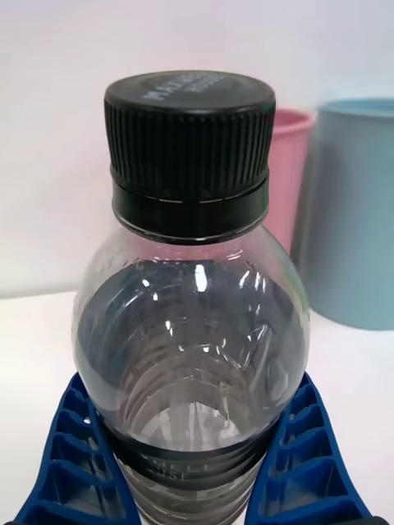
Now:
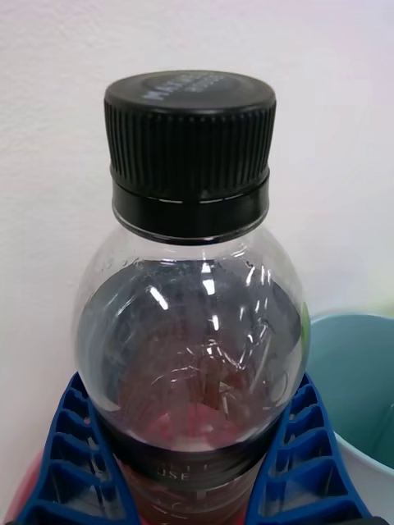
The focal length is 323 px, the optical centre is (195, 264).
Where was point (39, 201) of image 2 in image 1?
out of view
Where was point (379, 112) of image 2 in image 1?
out of view
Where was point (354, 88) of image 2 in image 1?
out of view
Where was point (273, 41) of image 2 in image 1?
out of view
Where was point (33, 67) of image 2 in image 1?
out of view
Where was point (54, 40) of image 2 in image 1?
out of view
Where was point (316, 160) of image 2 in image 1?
out of view
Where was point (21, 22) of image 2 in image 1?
out of view
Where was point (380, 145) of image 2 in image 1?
out of view
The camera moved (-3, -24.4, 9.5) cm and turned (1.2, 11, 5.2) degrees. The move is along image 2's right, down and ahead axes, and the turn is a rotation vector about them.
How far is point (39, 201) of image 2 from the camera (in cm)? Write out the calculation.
In image 1: out of view, so can't triangulate
Depth ≈ 18.3 cm
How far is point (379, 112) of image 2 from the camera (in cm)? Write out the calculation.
In image 1: out of view, so can't triangulate
Depth ≈ 23.5 cm
